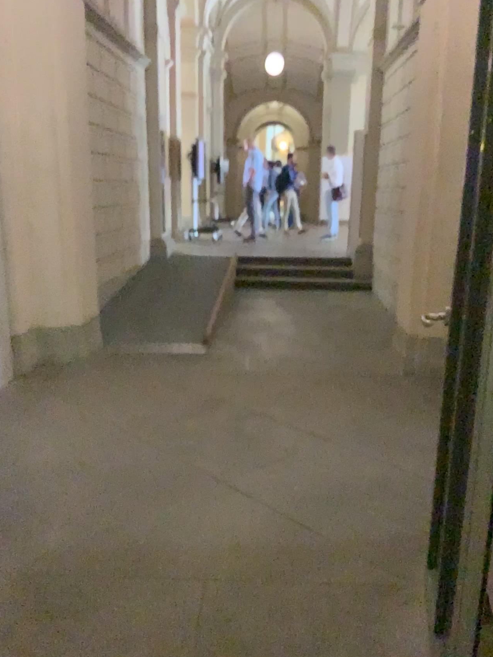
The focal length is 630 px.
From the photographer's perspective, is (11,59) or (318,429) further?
(11,59)

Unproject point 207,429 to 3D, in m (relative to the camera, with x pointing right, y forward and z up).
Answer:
(-0.24, 3.87, -0.62)

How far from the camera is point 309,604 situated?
2.24m

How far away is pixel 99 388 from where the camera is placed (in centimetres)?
458

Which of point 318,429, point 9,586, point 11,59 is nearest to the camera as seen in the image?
point 9,586

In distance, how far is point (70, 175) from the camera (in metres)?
5.04

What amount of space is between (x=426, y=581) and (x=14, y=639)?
57.4 inches

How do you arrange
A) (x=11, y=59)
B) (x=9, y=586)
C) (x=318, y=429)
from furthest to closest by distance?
(x=11, y=59) > (x=318, y=429) > (x=9, y=586)

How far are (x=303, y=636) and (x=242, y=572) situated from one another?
1.35 feet

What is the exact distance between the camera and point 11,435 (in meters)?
3.68

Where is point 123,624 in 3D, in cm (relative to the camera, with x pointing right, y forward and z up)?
(-42, 214, -101)

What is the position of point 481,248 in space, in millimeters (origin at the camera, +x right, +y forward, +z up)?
(556, 1480, 188)

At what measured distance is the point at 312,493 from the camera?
10.1 ft

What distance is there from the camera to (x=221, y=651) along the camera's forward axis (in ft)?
6.61

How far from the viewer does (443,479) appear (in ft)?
6.64

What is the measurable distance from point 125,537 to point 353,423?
1792mm

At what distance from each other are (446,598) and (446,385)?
2.34 ft

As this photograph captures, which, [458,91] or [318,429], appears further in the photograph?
[458,91]

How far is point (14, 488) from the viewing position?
3074 mm

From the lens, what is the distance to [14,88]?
177 inches

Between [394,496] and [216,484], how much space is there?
88 cm

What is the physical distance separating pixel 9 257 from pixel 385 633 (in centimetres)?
366
